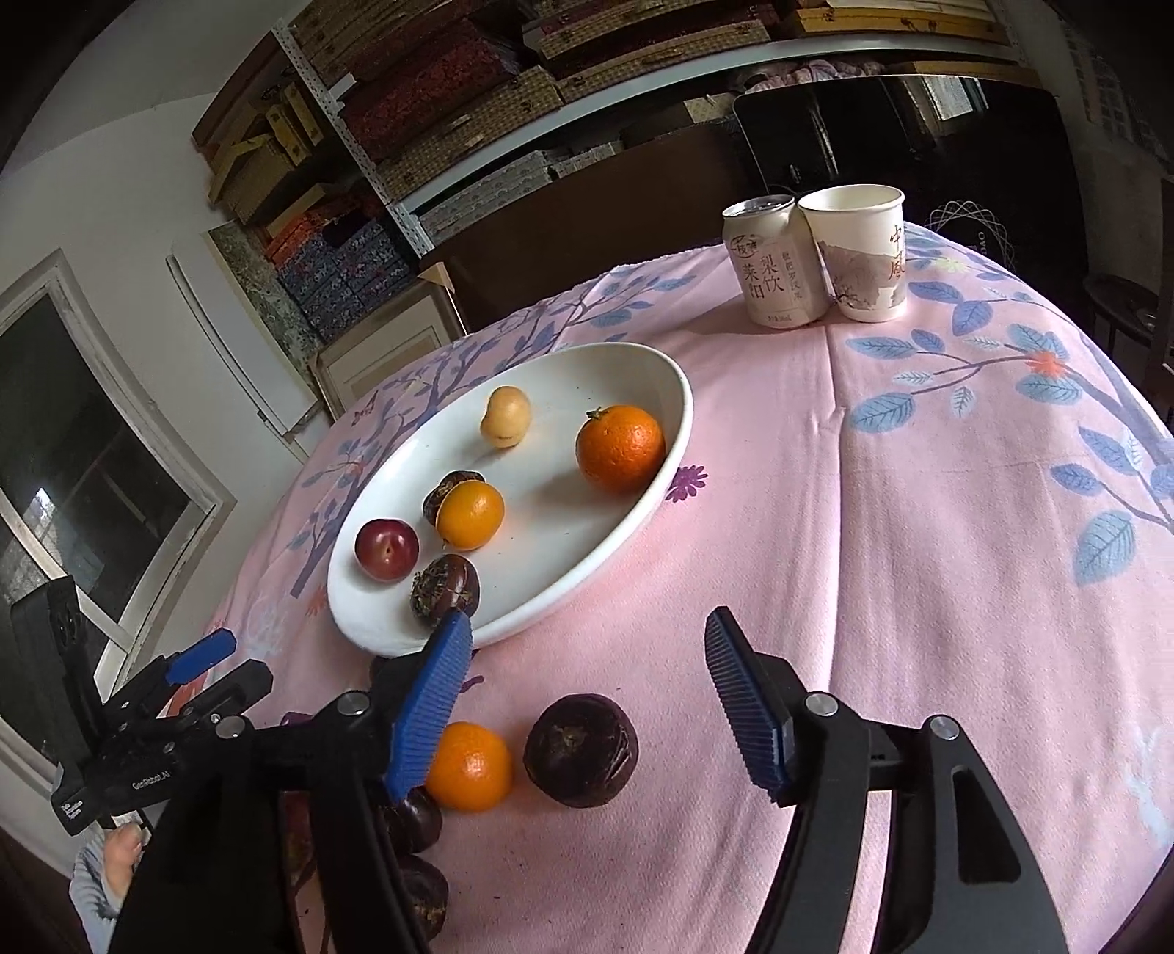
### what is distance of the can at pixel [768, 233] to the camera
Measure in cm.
approximately 24.0cm

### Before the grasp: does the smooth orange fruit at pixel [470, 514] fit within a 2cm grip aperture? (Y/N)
N

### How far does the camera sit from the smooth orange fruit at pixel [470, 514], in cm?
approximately 24.0cm

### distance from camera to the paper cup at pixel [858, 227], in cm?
approximately 19.6cm

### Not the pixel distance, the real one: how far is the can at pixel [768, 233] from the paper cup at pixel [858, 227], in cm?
approximately 6.2cm

